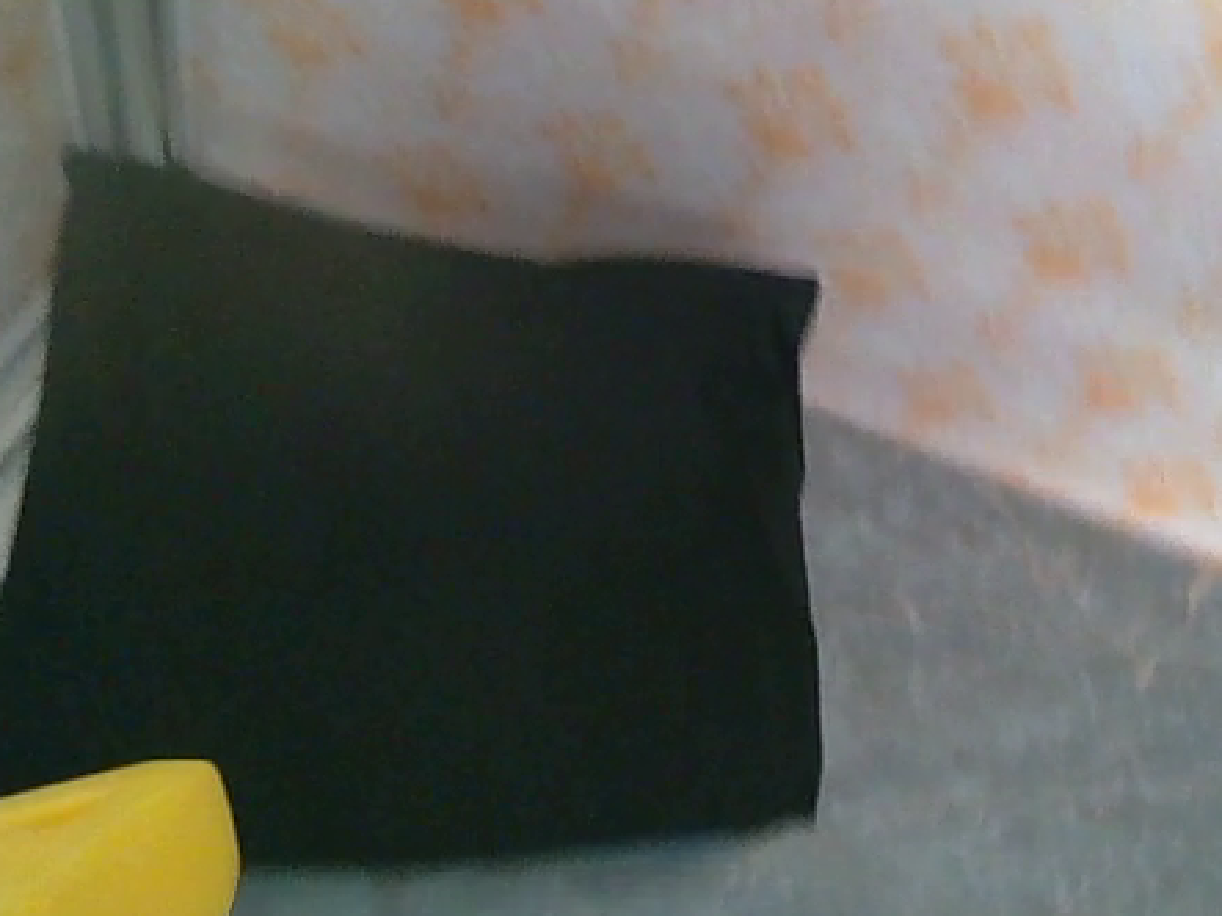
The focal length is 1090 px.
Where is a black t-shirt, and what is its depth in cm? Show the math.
Location: (409, 553)
Endpoints: (380, 866), (478, 256)
Apparent span = sqrt((478 - 380)^2 + (866 - 256)^2) = 618 px
Physical span: about 21.3 cm
Distance = focal length * physical span / apparent span = 1090 * 21.3 / 618 = 37.6 cm
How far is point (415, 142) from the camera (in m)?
0.523
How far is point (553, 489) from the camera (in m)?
0.400
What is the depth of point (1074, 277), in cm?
50.6
